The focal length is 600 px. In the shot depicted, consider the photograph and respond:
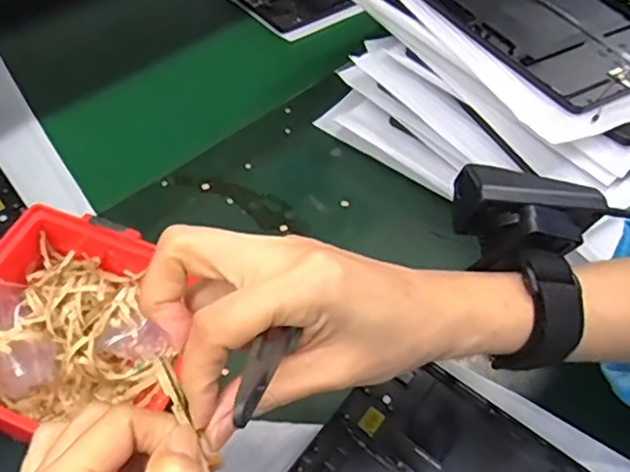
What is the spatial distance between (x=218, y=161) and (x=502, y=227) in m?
0.260

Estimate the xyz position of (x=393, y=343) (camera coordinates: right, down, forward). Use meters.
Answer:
(0.031, 0.042, 0.238)

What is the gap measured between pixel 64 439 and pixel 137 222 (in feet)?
0.783

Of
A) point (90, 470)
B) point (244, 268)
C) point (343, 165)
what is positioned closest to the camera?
point (90, 470)

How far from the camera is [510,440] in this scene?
35.2 cm

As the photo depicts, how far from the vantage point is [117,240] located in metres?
0.356

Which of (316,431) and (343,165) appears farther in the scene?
(343,165)

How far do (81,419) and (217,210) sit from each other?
9.51 inches

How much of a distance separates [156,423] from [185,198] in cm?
26.0

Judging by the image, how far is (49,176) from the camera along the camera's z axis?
472 mm

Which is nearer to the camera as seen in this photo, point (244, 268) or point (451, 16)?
point (244, 268)

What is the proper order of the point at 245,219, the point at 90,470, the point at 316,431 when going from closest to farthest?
the point at 90,470 < the point at 316,431 < the point at 245,219

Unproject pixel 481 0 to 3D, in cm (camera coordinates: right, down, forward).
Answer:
(13.5, -19.3, 48.7)

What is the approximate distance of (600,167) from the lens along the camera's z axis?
403mm

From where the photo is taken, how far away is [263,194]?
469 millimetres

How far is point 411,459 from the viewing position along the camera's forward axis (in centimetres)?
34.4

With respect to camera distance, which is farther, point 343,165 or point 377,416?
point 343,165

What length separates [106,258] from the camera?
1.214 ft

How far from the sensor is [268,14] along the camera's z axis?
2.067ft

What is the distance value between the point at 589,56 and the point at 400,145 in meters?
0.156

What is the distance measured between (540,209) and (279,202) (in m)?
0.223

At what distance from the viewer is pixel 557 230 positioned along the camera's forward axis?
11.26 inches

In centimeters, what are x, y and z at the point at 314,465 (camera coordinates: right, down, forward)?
(-0.1, 12.9, 33.9)
